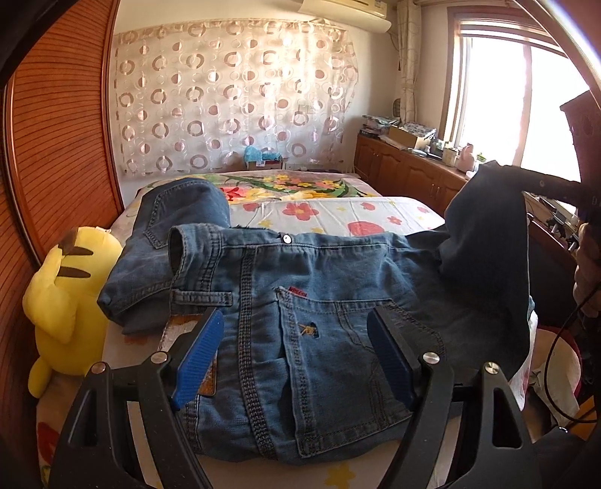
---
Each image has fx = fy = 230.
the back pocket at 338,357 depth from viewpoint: 175 millimetres
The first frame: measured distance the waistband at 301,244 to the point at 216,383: 161 millimetres
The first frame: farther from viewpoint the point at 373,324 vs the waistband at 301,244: the waistband at 301,244
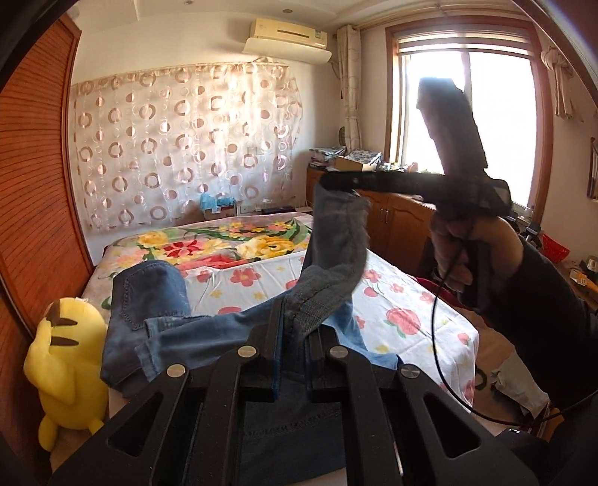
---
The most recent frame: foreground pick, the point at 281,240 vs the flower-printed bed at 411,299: the flower-printed bed at 411,299
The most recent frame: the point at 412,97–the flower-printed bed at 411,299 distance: 1944 millimetres
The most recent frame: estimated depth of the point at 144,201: 1642 millimetres
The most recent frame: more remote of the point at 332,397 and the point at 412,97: the point at 412,97
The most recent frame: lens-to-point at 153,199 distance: 1679 millimetres
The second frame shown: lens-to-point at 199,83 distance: 1422 millimetres
